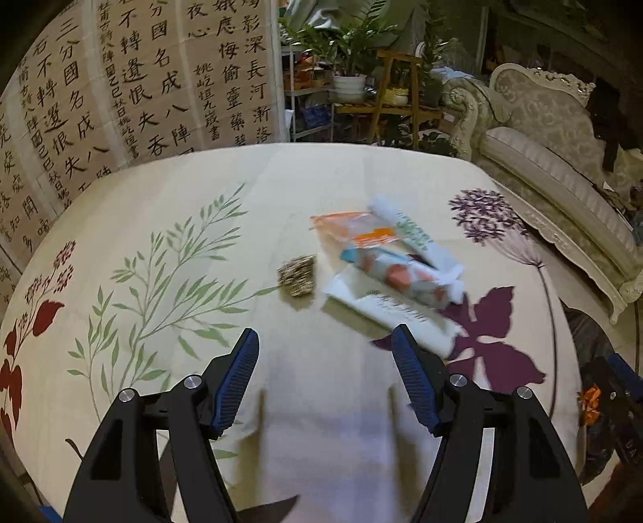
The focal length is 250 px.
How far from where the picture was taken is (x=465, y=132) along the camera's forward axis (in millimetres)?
1124

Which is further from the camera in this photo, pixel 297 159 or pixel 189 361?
pixel 297 159

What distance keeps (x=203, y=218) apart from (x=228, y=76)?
2.475ft

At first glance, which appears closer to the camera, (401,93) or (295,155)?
(295,155)

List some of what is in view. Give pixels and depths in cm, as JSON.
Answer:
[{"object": "orange bag", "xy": [348, 227], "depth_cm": 20.3}, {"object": "patterned wrapper", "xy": [398, 277], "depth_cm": 14.8}, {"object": "white packet", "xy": [386, 314], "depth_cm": 14.7}, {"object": "small gold ball", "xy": [297, 275], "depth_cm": 16.1}, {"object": "white tube", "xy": [410, 233], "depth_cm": 18.7}]

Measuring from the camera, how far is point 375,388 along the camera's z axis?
12.6cm

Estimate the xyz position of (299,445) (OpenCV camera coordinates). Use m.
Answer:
(-0.013, 0.092, 0.106)

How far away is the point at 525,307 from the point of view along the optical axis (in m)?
0.151

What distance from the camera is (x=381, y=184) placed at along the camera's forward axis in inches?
9.83

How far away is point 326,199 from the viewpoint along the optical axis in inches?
9.16

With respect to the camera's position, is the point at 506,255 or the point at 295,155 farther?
the point at 295,155

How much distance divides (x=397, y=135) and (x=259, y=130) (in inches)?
28.33

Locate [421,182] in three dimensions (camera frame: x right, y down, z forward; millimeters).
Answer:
(111, -100, 255)

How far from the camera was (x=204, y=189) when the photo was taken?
0.833 feet

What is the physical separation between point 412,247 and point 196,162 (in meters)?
0.317

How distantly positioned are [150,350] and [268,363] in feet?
0.294

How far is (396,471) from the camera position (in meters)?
0.094

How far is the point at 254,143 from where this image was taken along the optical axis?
0.863 metres
